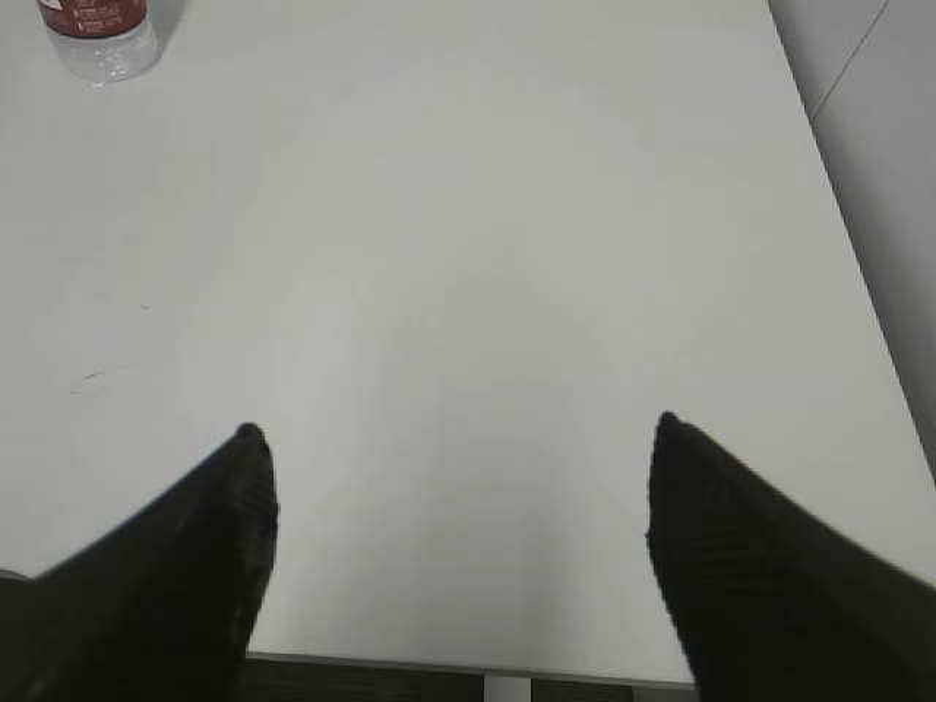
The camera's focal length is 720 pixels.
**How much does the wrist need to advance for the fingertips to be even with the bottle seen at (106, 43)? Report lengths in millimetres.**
391 millimetres more.

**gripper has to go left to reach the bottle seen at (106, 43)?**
yes

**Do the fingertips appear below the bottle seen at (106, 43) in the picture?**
Yes.

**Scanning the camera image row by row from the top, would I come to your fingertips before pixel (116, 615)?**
Yes.

